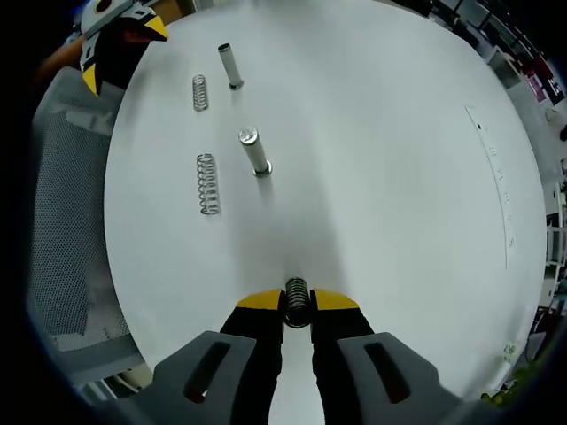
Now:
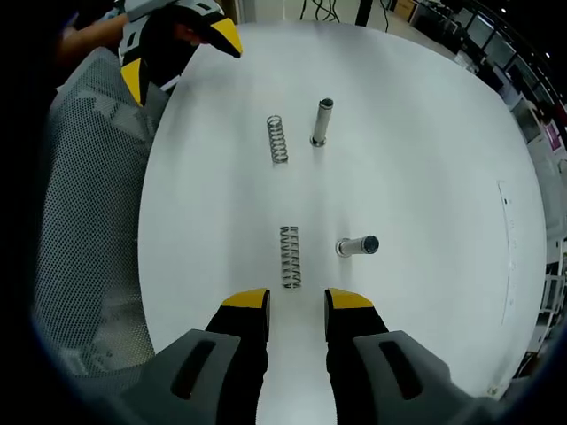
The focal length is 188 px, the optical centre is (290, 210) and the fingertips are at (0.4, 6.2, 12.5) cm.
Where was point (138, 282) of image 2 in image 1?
[108, 263]
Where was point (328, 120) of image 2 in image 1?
[234, 62]
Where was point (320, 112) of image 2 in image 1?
[221, 57]
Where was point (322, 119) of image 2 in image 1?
[226, 62]
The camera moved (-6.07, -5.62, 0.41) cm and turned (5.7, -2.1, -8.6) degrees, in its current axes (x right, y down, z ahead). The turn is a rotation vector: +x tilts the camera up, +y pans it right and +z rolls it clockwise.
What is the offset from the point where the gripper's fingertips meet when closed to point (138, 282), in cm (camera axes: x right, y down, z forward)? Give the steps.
In image 1: (108, 263)
Lens distortion: too large to triangulate
Depth by eye ≈ 17.7 cm
Right of the camera ≈ -20.3 cm
Down from the camera ≈ 9.5 cm
Offset = (right, down, depth) − fingertips = (-20.3, 9.5, 17.7) − (0.4, 6.2, 12.5) = (-20.7, 3.3, 5.2) cm
Between the fingers? no
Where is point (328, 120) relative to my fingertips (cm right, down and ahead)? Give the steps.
In image 1: (234, 62)
Lens distortion: too large to triangulate
Depth by eye ≈ 14.7 cm
Right of the camera ≈ 3.3 cm
Down from the camera ≈ -7.8 cm
Offset = (right, down, depth) − fingertips = (3.3, -7.8, 14.7) − (0.4, 6.2, 12.5) = (2.9, -14.0, 2.2) cm
Between the fingers? no
